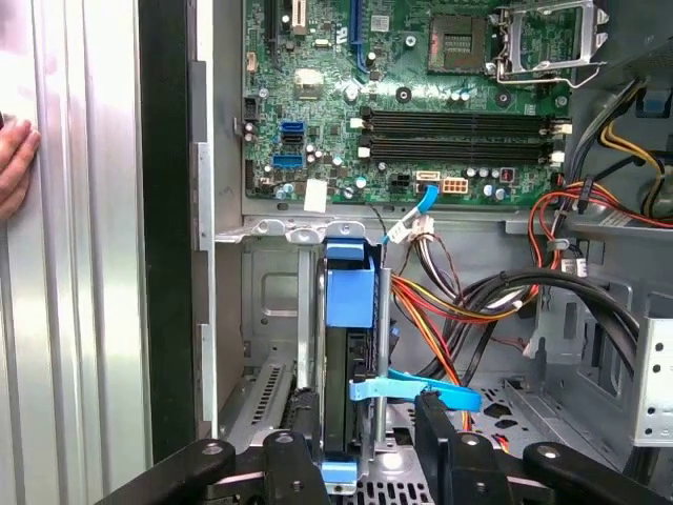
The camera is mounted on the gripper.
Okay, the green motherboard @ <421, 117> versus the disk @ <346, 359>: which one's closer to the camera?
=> the disk
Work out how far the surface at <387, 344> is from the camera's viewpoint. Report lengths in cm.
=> about 20.0 centimeters
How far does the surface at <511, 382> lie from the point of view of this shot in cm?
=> about 34.9 centimeters
